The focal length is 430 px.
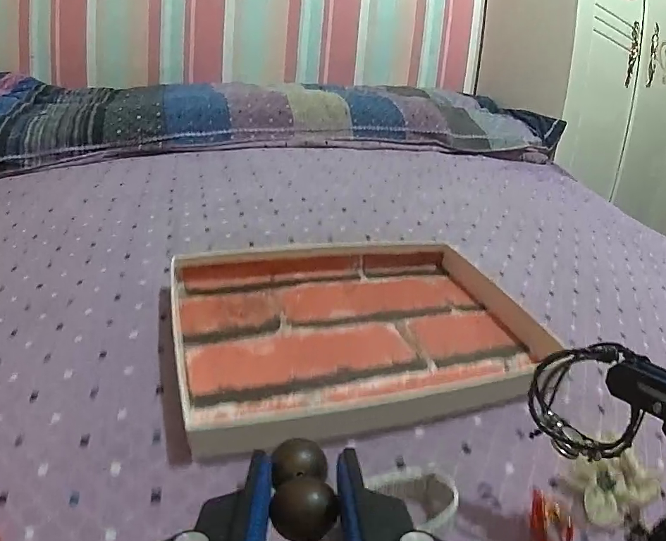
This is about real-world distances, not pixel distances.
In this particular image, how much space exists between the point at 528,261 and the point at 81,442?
0.606m

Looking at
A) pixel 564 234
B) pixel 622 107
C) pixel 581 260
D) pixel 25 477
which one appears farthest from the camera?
pixel 622 107

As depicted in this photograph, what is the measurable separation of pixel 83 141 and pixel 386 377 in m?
0.974

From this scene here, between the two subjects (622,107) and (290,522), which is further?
(622,107)

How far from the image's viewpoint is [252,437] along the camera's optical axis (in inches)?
9.88

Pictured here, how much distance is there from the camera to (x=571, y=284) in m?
0.562

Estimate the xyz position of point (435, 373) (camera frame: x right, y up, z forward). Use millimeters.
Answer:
(89, -86, 356)

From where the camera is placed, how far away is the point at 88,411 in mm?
269

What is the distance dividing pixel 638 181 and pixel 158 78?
203.1 cm

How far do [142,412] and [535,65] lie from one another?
1756 millimetres

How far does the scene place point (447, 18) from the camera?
1660 mm

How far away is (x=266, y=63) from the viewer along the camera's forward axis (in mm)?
1579

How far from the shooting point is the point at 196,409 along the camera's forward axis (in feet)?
0.950

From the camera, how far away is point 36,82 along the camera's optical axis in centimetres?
121.2

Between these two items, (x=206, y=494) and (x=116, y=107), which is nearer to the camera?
(x=206, y=494)

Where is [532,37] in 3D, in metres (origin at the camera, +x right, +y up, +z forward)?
(0.792, 0.958, 1.421)

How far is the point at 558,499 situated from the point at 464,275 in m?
0.302

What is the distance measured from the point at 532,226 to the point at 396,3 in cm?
134.3

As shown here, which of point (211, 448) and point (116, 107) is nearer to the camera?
point (211, 448)

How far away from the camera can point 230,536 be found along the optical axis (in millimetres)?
70

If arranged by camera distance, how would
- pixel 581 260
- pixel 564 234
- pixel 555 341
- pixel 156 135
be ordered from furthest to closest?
pixel 156 135 → pixel 564 234 → pixel 581 260 → pixel 555 341

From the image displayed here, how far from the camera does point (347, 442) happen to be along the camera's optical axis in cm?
27.9

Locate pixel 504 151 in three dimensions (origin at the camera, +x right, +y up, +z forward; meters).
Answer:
(0.568, 0.412, 1.339)
